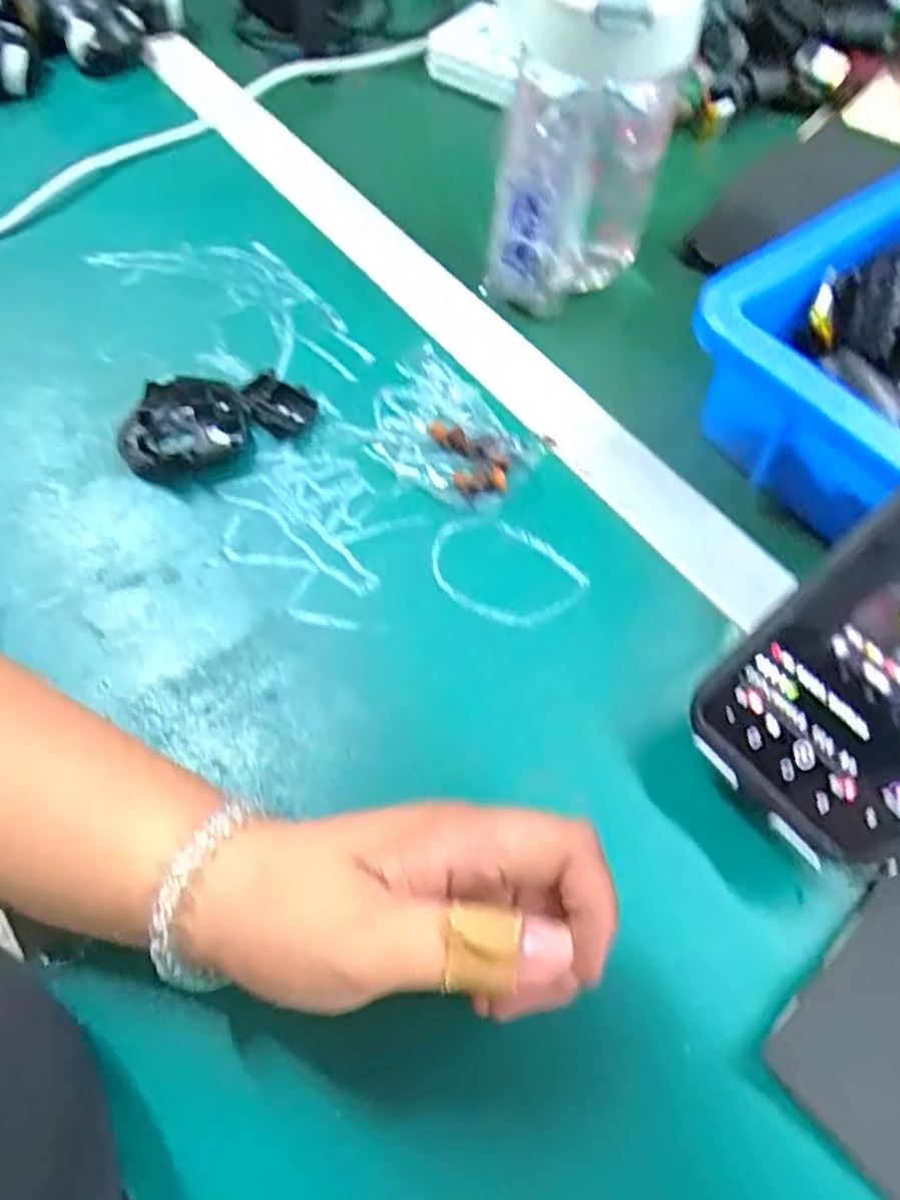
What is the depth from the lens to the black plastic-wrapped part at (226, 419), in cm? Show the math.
Edge pixels: (118, 450), (304, 389)
Actual size across the line of sight ≈ 9.7 cm
Size in pixels = √((304 − 118)² + (450 − 389)²) = 196 px
Focal length ≈ 770 px
Distance = focal length × actual size ÷ size in pixels = 770 × 9.7 ÷ 196 = 38.1 cm
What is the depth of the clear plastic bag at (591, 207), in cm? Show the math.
Edge pixels: (579, 83), (539, 317)
Actual size across the line of sight ≈ 13.0 cm
Size in pixels = √((579 − 539)² + (317 − 83)²) = 237 px
Distance = focal length × actual size ÷ size in pixels = 770 × 13.0 ÷ 237 = 42.2 cm
